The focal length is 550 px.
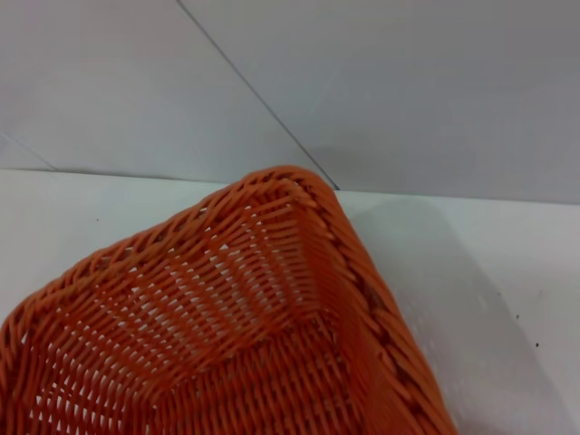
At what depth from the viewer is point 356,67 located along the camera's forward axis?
0.246m

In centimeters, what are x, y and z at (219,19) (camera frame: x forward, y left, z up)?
(25.2, 3.5, 9.1)

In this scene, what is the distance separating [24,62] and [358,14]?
0.268 meters

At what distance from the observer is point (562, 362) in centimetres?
26.9

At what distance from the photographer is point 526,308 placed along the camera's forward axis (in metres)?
0.290

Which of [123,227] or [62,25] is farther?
[123,227]

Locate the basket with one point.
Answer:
(227, 309)

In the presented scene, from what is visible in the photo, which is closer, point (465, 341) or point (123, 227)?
point (465, 341)

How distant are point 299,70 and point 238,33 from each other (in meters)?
0.033

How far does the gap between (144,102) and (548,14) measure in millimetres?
263

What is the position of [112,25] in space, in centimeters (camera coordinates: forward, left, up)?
(29.2, 9.7, 10.2)

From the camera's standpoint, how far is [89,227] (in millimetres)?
526

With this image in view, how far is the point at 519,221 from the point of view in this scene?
12.46 inches

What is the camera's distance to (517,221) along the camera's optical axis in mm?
317

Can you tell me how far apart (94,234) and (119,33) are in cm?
26.3

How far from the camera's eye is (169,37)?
0.281 metres

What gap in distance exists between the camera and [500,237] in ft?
1.042
